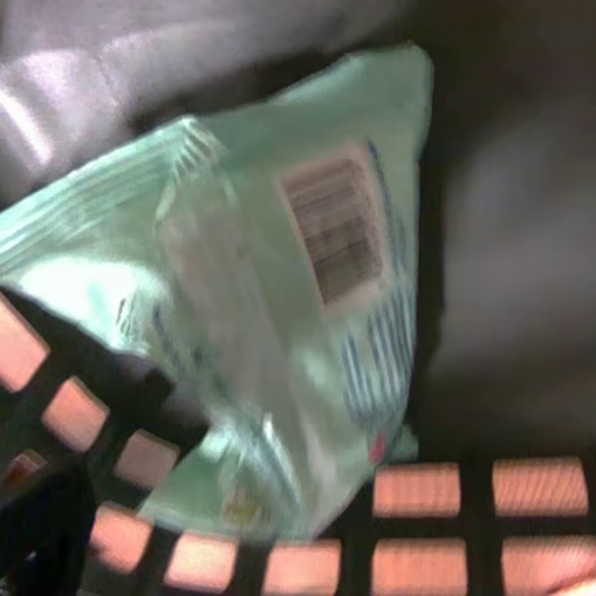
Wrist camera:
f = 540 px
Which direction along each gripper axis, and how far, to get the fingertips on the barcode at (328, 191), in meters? It's 0.002 m left, 0.049 m up and 0.015 m forward in the gripper's frame.
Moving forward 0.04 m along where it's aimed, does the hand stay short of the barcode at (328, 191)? no
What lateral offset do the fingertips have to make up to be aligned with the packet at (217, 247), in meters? Approximately 0.018 m left.
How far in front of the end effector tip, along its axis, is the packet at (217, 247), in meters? That'd be 0.005 m.
